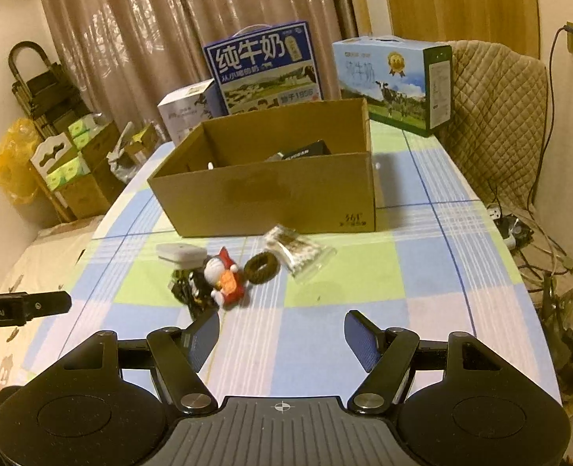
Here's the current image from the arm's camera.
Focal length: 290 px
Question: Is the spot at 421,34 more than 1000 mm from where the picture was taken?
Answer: nope

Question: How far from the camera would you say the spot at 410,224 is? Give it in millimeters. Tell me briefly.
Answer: Around 402 mm.

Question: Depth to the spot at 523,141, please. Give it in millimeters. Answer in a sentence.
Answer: The camera is 652 mm from the spot at 523,141.

